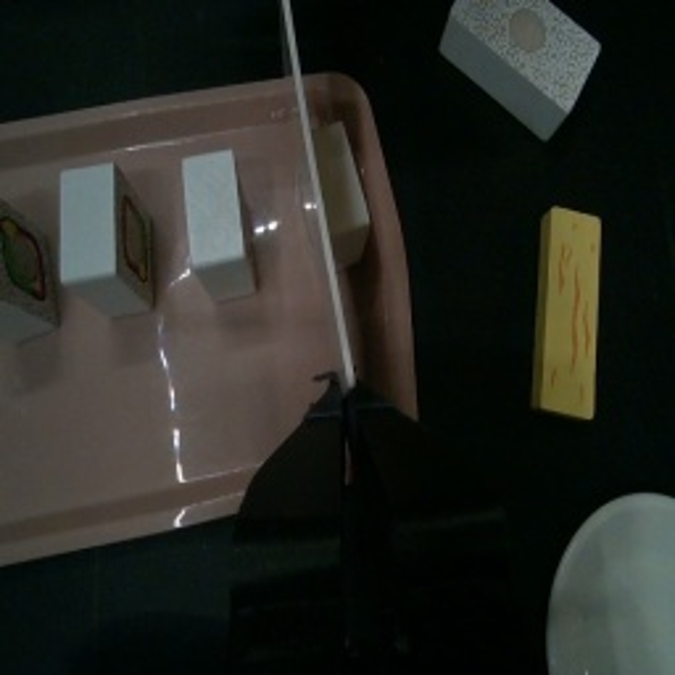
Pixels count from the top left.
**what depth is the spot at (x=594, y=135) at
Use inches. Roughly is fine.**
9 inches

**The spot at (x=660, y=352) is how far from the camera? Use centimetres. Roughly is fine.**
22 centimetres

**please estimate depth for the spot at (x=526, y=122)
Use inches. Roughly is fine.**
9 inches

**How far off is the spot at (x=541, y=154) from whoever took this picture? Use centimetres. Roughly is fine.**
23 centimetres

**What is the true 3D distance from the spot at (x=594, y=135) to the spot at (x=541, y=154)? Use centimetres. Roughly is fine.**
3 centimetres

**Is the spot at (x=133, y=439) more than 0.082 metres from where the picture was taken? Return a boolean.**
True

